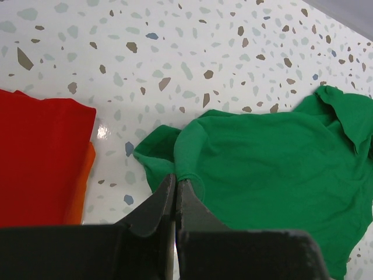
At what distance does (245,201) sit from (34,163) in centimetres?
30.4

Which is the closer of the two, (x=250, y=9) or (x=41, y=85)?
(x=41, y=85)

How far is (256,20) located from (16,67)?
0.402 m

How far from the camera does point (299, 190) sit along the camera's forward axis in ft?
1.345

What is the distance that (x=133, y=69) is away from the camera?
1.141 feet

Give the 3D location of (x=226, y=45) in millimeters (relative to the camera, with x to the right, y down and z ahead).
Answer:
(63, -171, 403)

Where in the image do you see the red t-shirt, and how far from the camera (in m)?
(40,157), 0.248 m

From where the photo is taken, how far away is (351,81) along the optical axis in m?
0.491

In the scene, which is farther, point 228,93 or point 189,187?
point 228,93

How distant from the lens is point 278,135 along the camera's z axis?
39.8cm

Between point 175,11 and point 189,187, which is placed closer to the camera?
point 189,187

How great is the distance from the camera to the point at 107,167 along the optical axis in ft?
1.057

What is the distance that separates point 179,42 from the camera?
0.376 meters

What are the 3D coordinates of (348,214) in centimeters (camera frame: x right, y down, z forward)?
(30.6, 14.0, 43.5)

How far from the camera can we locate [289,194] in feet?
1.327

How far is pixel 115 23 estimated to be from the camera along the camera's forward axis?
0.347 meters

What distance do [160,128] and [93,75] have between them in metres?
0.125

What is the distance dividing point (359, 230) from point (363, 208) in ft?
0.140
